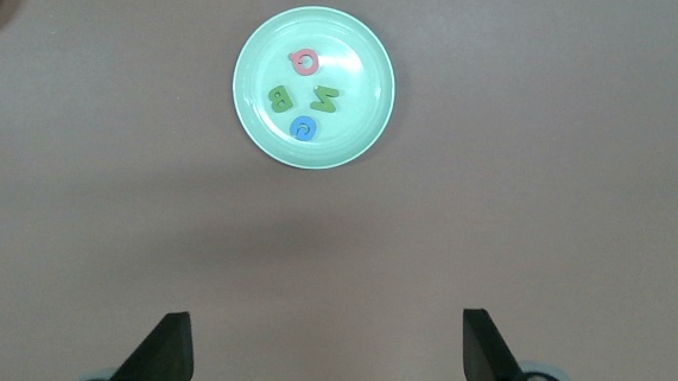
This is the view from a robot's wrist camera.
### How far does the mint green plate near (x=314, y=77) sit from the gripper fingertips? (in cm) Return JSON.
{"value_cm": 44.8}

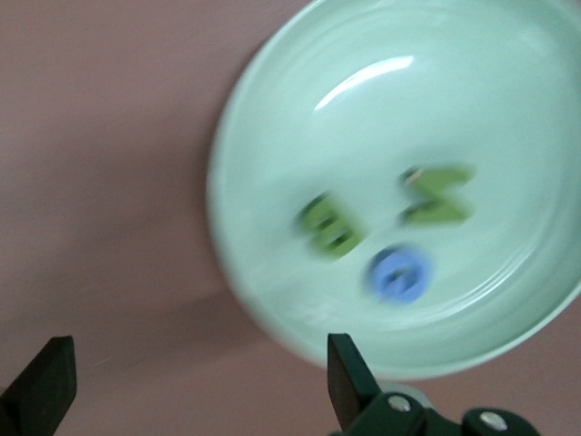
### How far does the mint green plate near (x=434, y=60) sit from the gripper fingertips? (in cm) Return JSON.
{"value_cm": 17.0}

